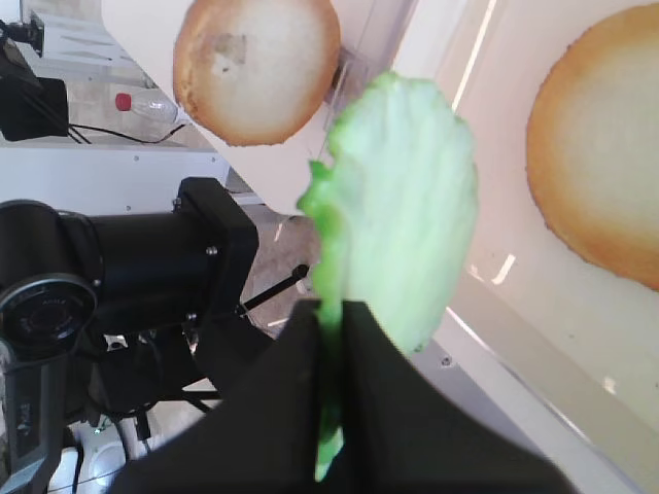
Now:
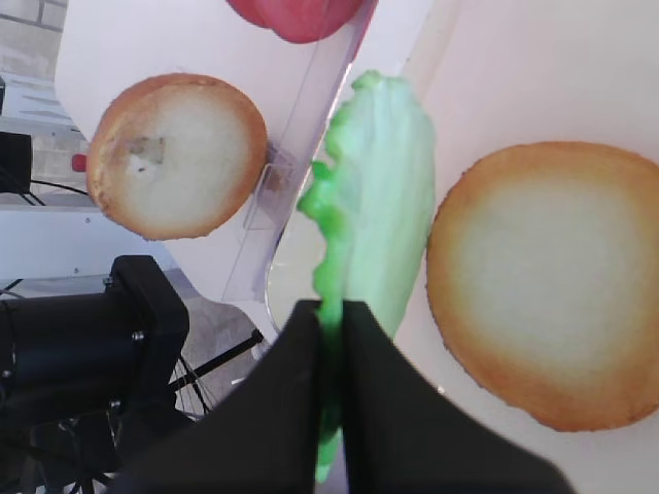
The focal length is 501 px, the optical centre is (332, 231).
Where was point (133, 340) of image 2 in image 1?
[207, 254]
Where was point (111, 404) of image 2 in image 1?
[188, 317]
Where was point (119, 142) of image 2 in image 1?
[206, 39]
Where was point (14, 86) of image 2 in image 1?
[53, 27]
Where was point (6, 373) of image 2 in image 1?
[96, 282]
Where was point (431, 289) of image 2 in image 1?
[532, 171]
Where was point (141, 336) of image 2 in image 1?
[215, 251]
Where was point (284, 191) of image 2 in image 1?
[360, 94]
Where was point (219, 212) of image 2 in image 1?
[295, 118]
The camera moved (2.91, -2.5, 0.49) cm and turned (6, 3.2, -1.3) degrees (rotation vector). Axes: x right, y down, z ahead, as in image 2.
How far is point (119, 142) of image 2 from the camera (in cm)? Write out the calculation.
In image 1: (206, 39)
Lens distortion: small
Corrected for the turn = (206, 39) rotated by (-6, -3.2, 1.3) degrees = (184, 92)
Shift in x = 184 - 119 = 65 px
Pixels from centre = 184 - 332 = -148 px
Depth = (focal length * move right - pixels from centre * move ahead) / shift = (501 * 2.91 - (-148) * 0.49) / 65 = (1457.91 - (-72.52)) / 65 = 1530.43 / 65 = 23.5 cm
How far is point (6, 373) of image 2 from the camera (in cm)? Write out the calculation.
In image 1: (96, 282)
Lens distortion: small
Corrected for the turn = (96, 282) rotated by (-6, -3.2, 1.3) degrees = (55, 332)
Shift in x = 55 - 6 = 49 px
Pixels from centre = 55 - 332 = -277 px
Depth = (focal length * move right - pixels from centre * move ahead) / shift = (501 * 2.91 - (-277) * 0.49) / 49 = (1457.91 - (-135.73)) / 49 = 1593.64 / 49 = 32.5 cm
